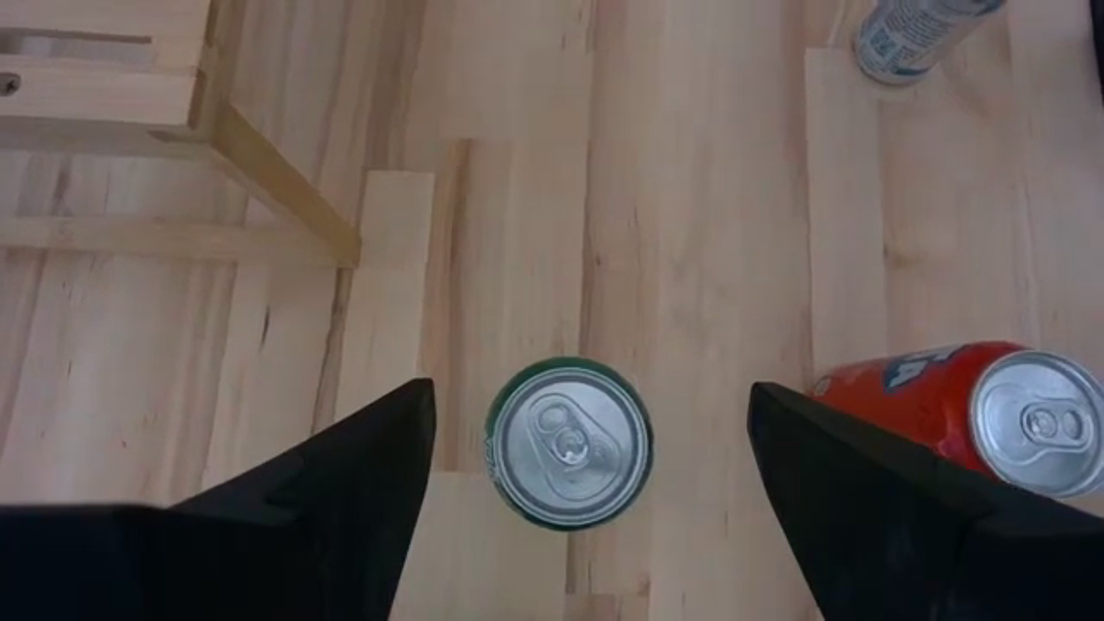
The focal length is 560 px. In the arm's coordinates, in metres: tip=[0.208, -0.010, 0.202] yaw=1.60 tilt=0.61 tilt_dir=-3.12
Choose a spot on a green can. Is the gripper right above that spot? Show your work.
Green can: at (566, 442)
Where the gripper would land: (584, 436)
Gap right in the picture ~ -0.006 m
Gap up in the picture ~ -0.002 m
Picture right, in the arm's axes = (cos(yaw), sin(yaw)) = (cos(1.60), sin(1.60)) = (-0.029, 1.000)
Picture up, in the arm's axes = (-sin(yaw), cos(yaw)) = (-1.000, -0.029)
Move = gap right * picture right + gap up * picture up = -0.006 * (-0.029, 1.000) + (-0.002) * (-1.000, -0.029) = (0.002, -0.006) m
Goal = tip + move = (0.208, -0.010) + (0.002, -0.006) = (0.210, -0.016) m
Distance to move = sqrt(0.002**2 + (-0.006)**2) = 0.006 m
Lined up (within 0.02 m)? 0.006 < 0.02, so yes
